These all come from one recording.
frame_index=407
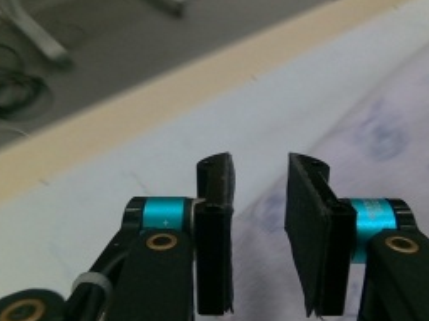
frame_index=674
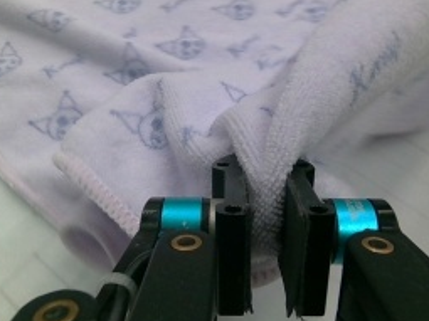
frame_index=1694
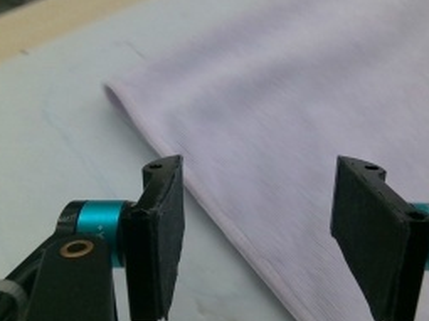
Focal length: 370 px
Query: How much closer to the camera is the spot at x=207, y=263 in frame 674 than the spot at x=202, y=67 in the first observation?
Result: 298 millimeters
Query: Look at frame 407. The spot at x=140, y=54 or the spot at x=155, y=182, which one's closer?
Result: the spot at x=155, y=182
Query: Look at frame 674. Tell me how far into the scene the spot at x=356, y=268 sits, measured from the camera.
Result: 67 millimeters
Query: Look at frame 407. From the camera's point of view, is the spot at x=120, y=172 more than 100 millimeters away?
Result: yes
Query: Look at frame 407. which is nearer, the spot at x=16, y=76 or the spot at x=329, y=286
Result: the spot at x=329, y=286
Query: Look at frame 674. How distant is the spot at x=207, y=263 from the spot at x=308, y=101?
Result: 72 millimeters
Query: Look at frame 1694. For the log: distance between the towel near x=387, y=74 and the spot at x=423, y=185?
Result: 80 millimeters
